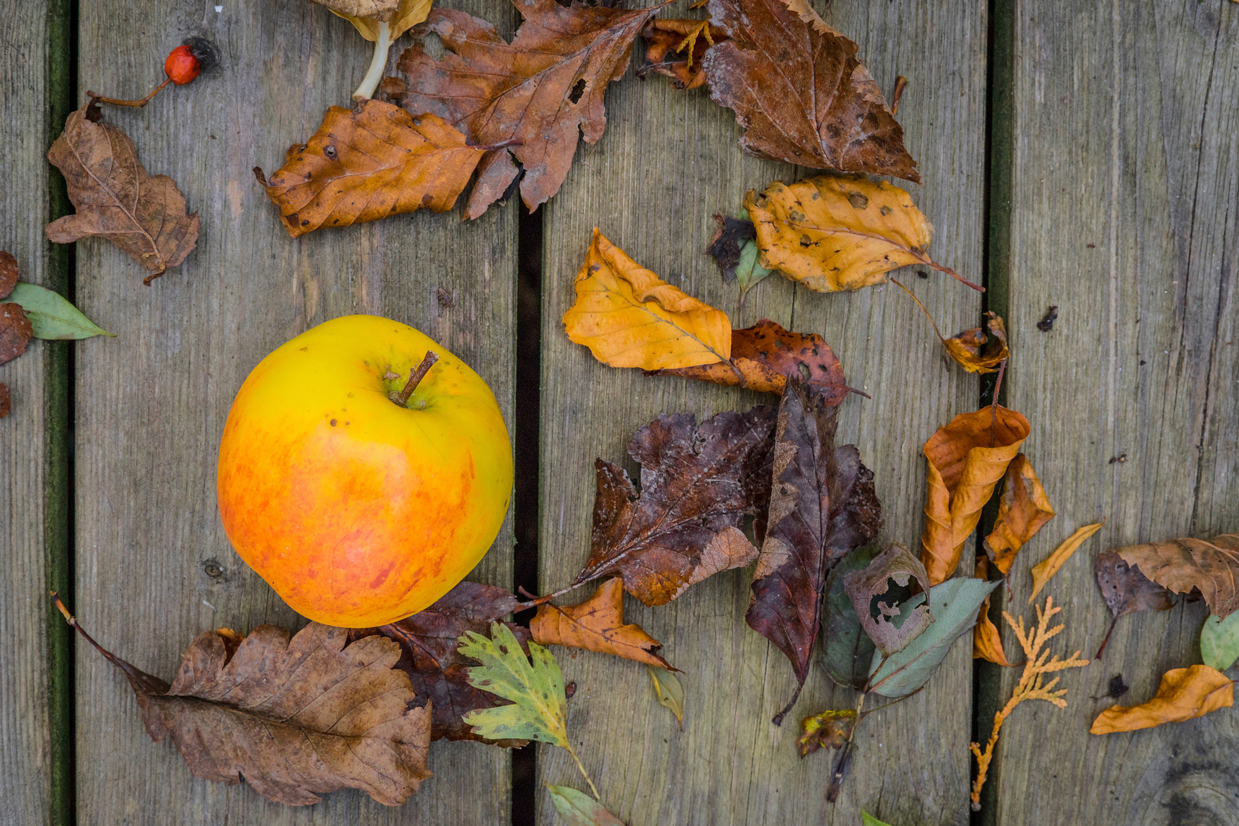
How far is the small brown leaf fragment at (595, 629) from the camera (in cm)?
62.1
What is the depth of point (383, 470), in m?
0.576
